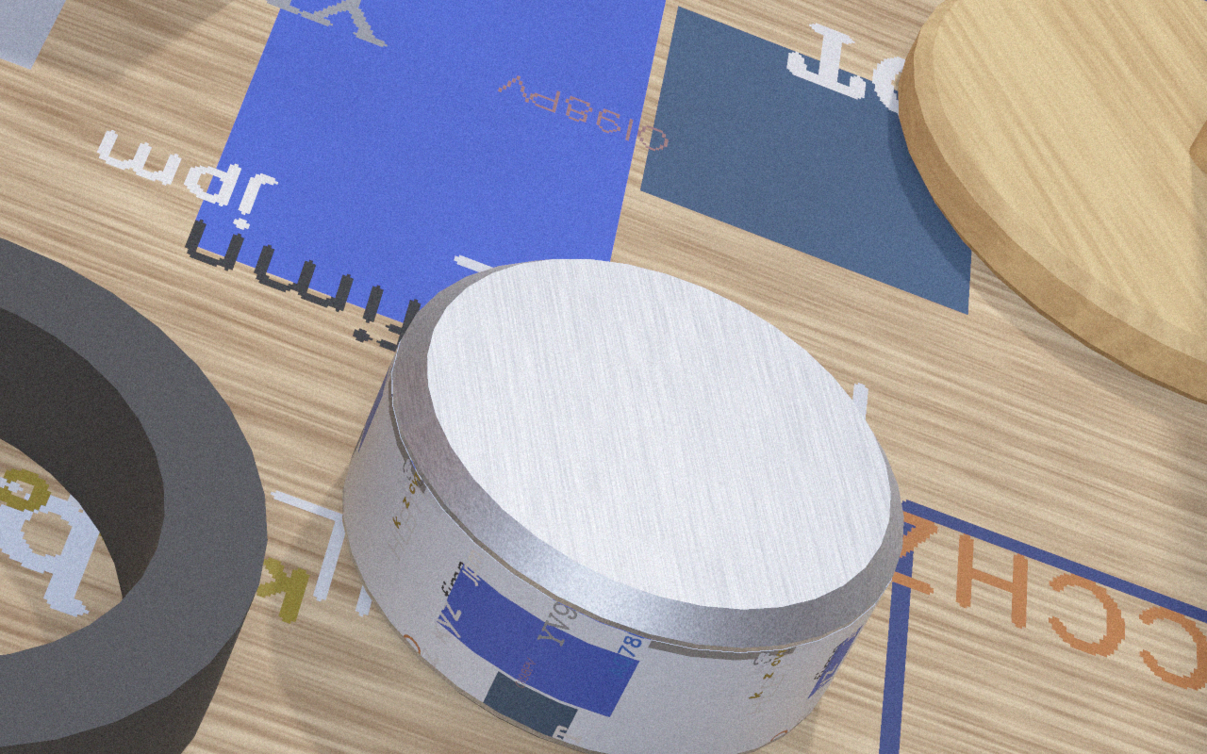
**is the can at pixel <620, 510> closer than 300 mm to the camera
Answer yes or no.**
no

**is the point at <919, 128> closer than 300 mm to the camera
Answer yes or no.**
no

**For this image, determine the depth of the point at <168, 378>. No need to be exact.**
approx. 472 mm

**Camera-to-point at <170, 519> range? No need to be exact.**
approx. 450 mm

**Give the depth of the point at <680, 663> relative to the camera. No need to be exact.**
approx. 462 mm

